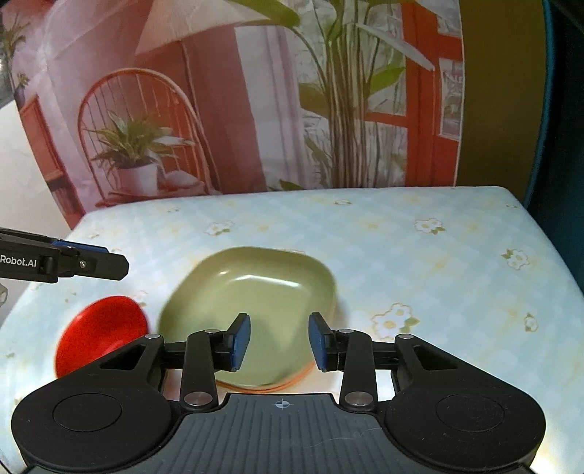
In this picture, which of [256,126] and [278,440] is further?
[256,126]

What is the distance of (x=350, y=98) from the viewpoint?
0.412 meters

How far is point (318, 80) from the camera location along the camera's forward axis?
40.5 cm

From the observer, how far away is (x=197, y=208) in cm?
48.7

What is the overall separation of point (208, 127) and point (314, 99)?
8.83 inches

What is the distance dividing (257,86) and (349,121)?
18.2cm

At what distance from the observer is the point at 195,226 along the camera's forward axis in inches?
17.16

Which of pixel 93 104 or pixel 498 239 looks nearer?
pixel 498 239

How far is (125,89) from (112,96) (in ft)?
0.157

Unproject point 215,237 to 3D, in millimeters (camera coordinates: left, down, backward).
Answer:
(97, -19, -402)

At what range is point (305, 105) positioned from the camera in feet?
1.454

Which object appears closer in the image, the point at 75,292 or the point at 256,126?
the point at 75,292

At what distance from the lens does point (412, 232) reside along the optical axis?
0.348 metres

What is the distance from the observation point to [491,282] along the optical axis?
25.7 centimetres

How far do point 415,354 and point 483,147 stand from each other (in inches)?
20.92

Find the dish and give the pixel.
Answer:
(292,383)

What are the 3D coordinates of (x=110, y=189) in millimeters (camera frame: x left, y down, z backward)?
(501, -179, -670)

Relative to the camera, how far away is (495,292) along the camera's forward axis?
24.5 centimetres
